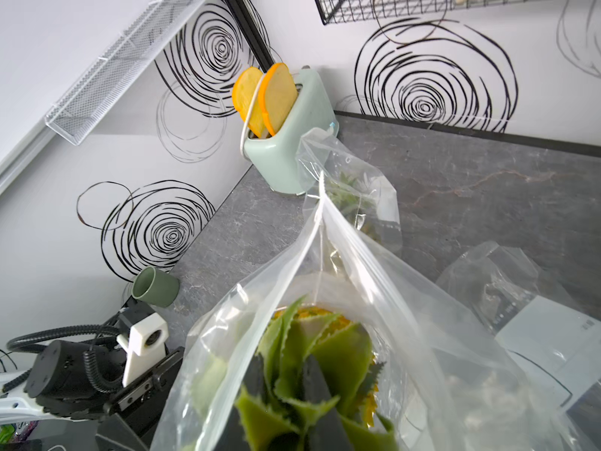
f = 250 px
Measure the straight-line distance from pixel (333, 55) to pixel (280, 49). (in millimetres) 175 mm
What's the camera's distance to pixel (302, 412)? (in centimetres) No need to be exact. The depth is 6 cm.
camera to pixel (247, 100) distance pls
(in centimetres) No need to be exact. Somewhere near 51 cm.
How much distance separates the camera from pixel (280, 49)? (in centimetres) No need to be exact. That's 68 cm.
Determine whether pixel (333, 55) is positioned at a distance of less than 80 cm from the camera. Yes.
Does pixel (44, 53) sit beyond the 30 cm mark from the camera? Yes.
